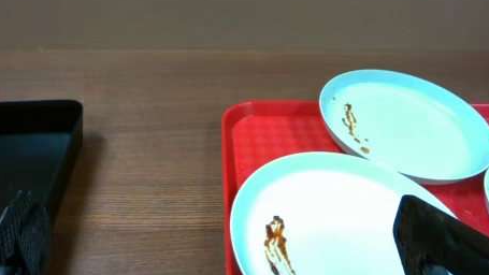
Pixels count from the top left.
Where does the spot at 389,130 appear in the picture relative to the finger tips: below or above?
above
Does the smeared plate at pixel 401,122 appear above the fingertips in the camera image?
yes
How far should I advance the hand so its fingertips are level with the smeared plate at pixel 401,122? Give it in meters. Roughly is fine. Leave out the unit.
0.29
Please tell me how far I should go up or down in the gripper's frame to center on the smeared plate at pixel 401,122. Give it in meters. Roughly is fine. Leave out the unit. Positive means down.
0.14
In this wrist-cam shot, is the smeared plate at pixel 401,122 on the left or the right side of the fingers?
right
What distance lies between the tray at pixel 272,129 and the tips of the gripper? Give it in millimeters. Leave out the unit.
323
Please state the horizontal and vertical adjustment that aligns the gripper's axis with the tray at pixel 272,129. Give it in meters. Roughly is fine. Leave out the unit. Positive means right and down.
(0.06, 0.15)
